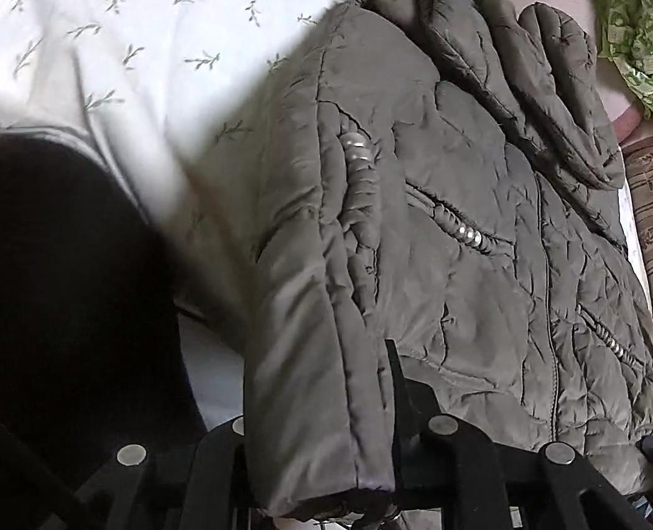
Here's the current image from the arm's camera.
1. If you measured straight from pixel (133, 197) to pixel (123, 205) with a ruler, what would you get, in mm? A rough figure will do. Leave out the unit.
10
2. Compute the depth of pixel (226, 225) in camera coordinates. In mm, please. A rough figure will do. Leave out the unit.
192
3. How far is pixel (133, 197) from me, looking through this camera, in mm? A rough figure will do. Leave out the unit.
174
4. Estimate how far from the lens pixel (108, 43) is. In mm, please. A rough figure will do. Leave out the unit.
165
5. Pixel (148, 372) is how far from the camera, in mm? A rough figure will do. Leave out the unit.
151
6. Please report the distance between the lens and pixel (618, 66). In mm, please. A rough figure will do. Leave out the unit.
583
